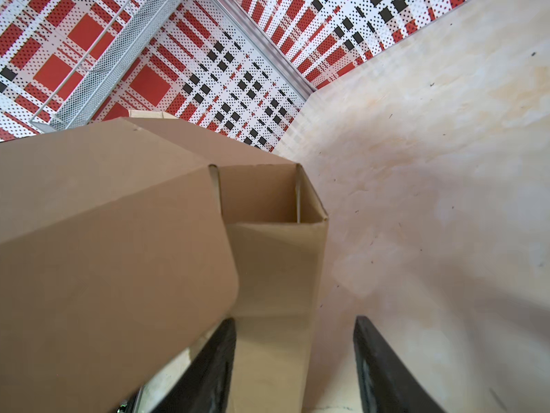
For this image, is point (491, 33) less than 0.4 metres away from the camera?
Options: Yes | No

Yes

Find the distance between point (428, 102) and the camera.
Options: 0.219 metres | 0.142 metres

0.219 metres

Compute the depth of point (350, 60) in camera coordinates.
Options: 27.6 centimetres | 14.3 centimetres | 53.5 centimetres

53.5 centimetres

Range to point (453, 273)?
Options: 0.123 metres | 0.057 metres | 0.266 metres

0.123 metres

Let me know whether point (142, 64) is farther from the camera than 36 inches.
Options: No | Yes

No

